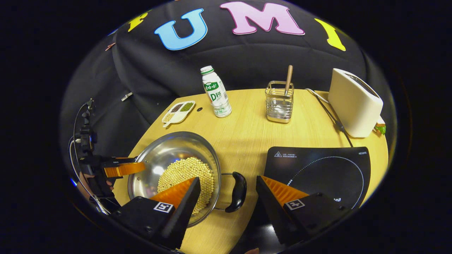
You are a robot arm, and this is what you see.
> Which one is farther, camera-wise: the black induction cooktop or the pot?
pot
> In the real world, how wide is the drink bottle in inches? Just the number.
2.4
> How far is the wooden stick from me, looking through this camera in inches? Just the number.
10.9
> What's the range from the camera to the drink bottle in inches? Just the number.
13.3
